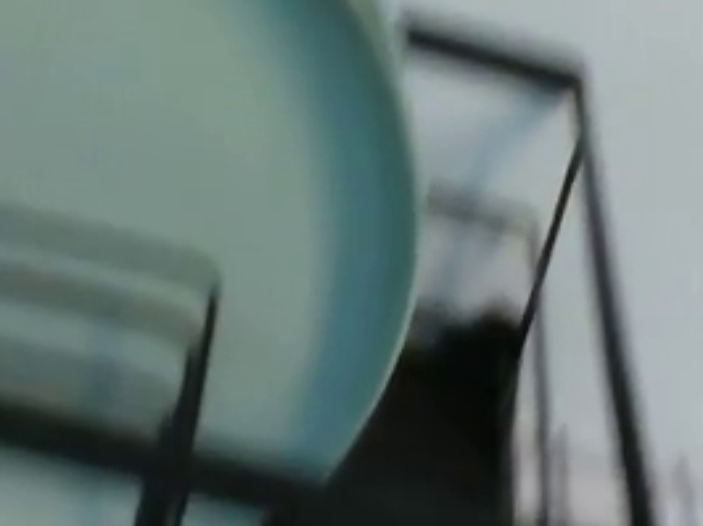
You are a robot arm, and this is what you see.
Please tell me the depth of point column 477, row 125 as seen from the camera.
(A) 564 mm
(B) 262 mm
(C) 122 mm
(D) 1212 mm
A
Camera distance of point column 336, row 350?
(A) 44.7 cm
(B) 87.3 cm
A
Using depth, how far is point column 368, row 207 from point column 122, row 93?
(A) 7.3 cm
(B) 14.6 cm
A
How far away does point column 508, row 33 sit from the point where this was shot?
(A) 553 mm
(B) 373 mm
A
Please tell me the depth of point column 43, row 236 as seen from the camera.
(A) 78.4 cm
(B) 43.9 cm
B
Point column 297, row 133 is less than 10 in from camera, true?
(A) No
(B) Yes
A
